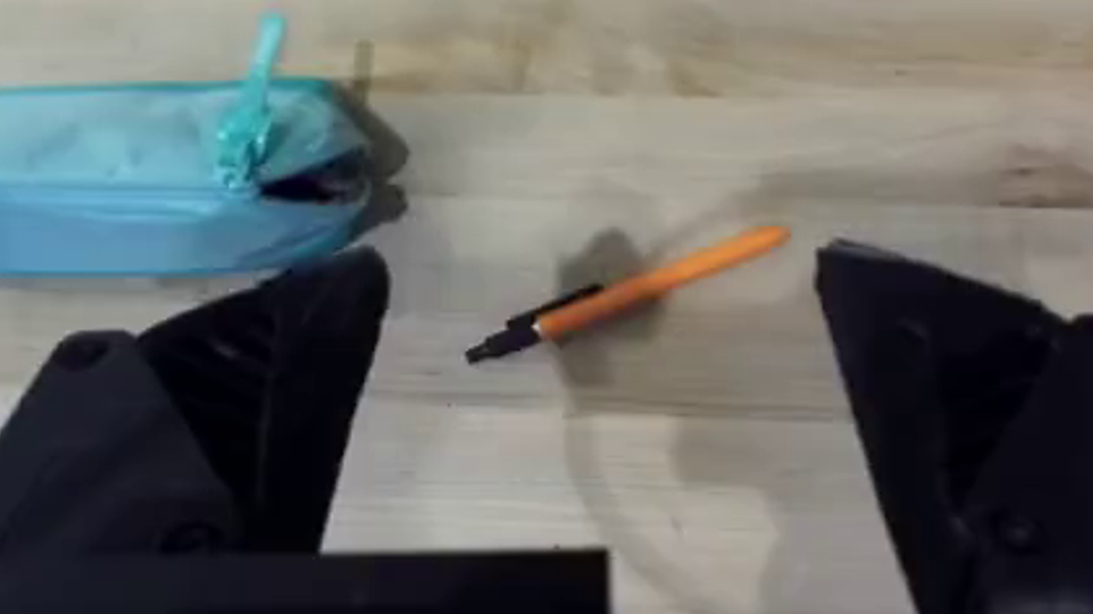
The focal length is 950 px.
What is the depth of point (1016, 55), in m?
0.40
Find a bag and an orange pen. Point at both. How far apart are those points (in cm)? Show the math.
Bag: pixel (128, 178), depth ≈ 34.1 cm
Orange pen: pixel (597, 303), depth ≈ 40.1 cm
Gap in the image plane ≈ 17.5 cm
Depth gap = 40.1 - 34.1 = 6.0 cm
Distance = √(gap in the image plane² + depth gap²) = √(17.5² + 6.0²) = 18.5 cm
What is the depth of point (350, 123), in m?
0.39
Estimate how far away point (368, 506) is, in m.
0.41
